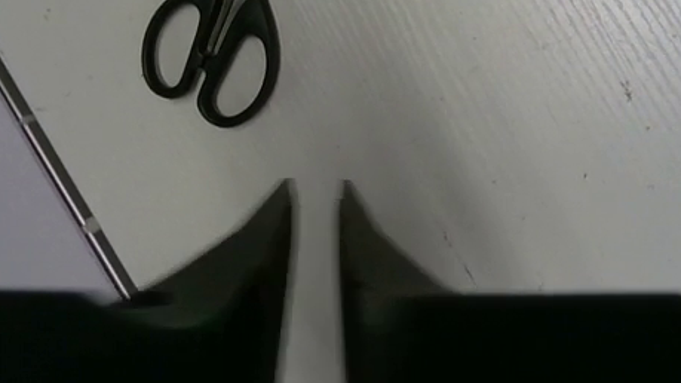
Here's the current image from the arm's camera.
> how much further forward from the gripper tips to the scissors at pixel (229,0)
about 0.122 metres
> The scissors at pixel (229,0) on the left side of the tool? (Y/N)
Y
